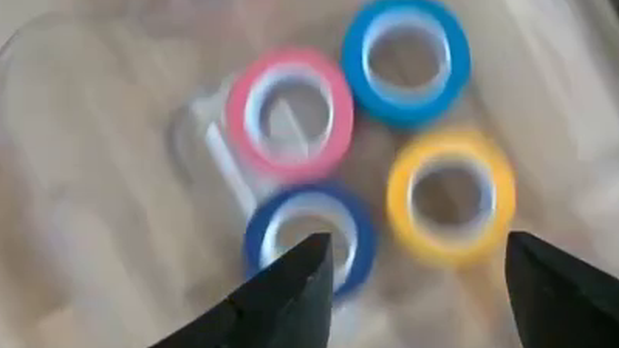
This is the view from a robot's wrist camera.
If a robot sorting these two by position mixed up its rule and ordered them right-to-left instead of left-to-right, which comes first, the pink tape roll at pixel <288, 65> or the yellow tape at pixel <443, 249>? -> The yellow tape
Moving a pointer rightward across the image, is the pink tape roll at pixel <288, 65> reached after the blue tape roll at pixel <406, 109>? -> No
